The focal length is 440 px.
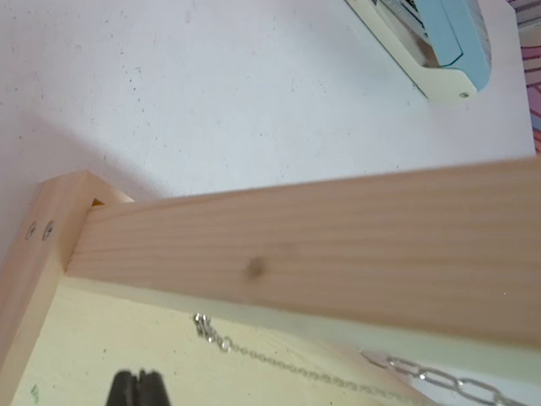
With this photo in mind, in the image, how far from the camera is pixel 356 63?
13.94 inches

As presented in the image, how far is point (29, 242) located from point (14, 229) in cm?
1.4

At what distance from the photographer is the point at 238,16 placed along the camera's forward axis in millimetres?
255

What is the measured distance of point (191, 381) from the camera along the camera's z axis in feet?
0.67

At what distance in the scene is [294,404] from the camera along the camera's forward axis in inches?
10.27

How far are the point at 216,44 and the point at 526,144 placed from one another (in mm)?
516

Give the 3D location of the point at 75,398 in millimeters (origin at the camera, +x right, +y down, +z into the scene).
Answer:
(-72, 69, 160)

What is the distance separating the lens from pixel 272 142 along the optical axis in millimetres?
270

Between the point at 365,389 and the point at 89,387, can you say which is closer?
the point at 89,387

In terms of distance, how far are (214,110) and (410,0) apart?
0.679 ft

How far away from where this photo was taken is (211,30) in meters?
0.24

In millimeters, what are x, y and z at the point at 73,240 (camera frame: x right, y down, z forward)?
(-61, 12, 131)

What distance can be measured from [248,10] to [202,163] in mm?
99

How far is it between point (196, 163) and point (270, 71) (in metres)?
0.09

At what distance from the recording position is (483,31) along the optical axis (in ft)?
1.29

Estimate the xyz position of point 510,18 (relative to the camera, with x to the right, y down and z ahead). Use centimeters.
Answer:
(29.5, -22.8, 67.3)

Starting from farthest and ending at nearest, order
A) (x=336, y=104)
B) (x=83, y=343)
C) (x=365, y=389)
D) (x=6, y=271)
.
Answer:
(x=336, y=104), (x=365, y=389), (x=83, y=343), (x=6, y=271)

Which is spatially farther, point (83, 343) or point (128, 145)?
point (128, 145)

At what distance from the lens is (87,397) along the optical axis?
6.47 inches

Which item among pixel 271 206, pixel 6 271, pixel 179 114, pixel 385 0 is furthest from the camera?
pixel 385 0

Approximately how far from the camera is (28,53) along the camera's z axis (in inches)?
5.99

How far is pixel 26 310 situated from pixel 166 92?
0.12 metres

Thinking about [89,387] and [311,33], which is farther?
[311,33]
